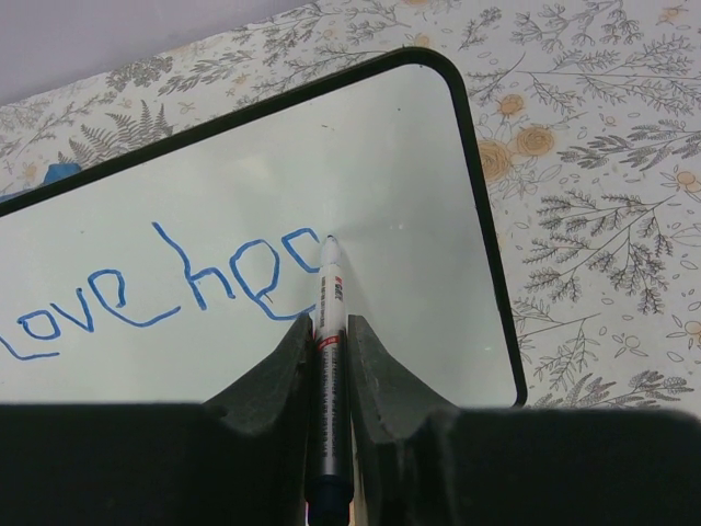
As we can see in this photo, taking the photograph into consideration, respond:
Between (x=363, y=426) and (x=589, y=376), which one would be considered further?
(x=589, y=376)

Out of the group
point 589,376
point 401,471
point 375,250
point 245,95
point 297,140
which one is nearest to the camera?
point 401,471

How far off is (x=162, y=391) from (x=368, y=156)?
0.564 ft

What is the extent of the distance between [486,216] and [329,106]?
0.084 m

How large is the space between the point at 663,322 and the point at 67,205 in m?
0.346

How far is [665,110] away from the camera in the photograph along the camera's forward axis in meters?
0.359

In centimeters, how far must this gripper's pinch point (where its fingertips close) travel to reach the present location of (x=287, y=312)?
8.6

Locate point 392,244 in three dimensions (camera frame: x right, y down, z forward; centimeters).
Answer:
(1.9, -0.8, 21.3)

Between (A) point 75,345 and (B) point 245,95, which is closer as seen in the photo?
(A) point 75,345

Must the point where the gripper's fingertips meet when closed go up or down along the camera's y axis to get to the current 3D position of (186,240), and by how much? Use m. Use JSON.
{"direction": "up", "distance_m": 0.030}

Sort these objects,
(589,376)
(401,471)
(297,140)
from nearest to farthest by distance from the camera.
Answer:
(401,471)
(297,140)
(589,376)

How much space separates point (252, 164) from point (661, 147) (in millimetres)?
311

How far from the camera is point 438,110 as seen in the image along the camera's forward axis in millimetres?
185

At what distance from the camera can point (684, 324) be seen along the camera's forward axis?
304 millimetres

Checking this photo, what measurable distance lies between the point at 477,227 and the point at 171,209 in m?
0.134

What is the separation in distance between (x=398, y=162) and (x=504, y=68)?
0.267 m

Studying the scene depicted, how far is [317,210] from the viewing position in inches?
8.05

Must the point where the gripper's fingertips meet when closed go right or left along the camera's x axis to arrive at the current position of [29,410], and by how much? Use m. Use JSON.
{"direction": "left", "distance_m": 0.018}

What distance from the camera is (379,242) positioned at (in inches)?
8.38

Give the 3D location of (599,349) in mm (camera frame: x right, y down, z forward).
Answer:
(161, 56, 309)

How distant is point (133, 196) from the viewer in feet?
0.655

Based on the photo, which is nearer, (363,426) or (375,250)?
(363,426)

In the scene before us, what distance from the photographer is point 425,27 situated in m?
0.439

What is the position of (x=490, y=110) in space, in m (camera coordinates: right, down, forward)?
(0.114, -0.125, 0.393)

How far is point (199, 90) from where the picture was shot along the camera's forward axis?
0.473 m

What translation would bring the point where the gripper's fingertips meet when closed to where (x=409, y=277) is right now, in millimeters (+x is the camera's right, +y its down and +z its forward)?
(33, -13, 73)

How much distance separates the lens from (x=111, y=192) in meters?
0.198
